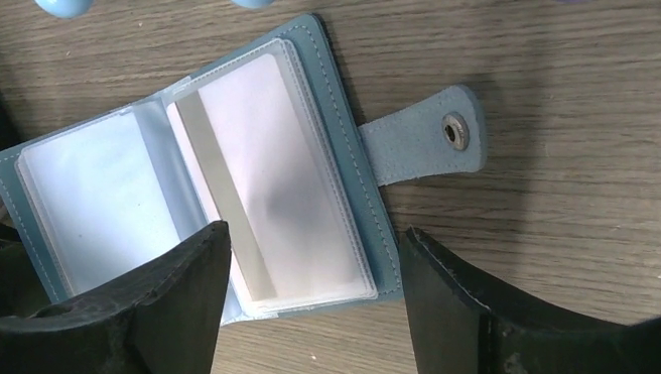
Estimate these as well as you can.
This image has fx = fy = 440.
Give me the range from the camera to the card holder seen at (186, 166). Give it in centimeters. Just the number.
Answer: 17.2
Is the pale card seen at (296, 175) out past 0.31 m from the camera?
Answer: No
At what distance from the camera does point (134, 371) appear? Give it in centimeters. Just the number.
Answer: 7.3
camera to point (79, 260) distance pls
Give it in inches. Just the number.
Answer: 7.4
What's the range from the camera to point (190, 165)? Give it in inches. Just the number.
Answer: 6.8
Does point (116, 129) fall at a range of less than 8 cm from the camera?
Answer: No
